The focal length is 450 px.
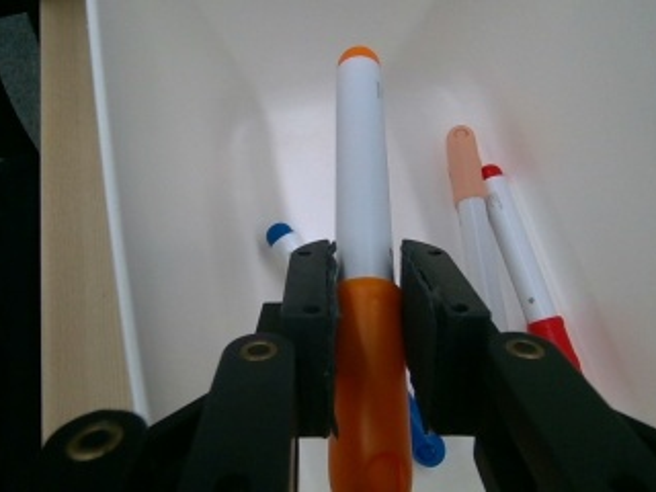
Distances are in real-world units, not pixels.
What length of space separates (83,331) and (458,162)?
0.213 meters

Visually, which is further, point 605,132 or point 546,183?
point 546,183

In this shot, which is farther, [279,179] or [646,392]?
[279,179]

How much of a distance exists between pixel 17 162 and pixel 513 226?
34.5 cm

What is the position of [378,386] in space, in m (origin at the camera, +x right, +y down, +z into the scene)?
(0.010, 0.028, 0.089)

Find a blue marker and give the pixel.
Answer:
(279, 234)

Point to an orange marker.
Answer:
(361, 185)

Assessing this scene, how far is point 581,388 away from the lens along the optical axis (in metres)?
0.061

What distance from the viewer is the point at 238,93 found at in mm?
238

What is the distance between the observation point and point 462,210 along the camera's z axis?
0.233 metres

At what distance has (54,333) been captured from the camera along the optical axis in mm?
219

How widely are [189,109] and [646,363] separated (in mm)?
232

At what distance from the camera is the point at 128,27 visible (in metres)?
0.127

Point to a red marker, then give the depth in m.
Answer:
(523, 275), 0.222 m

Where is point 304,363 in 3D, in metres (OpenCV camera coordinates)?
(-0.004, 0.020, 0.076)

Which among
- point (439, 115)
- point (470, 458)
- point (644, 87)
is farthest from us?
point (439, 115)

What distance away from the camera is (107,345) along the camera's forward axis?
0.718 feet

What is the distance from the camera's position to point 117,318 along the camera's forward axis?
8.80 inches

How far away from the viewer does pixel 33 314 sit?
283mm

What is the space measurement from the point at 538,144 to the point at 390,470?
0.198 m

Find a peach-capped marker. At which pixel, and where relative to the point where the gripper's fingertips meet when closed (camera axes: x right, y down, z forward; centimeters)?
(462, 154), offset (6.4, -5.9, 13.1)
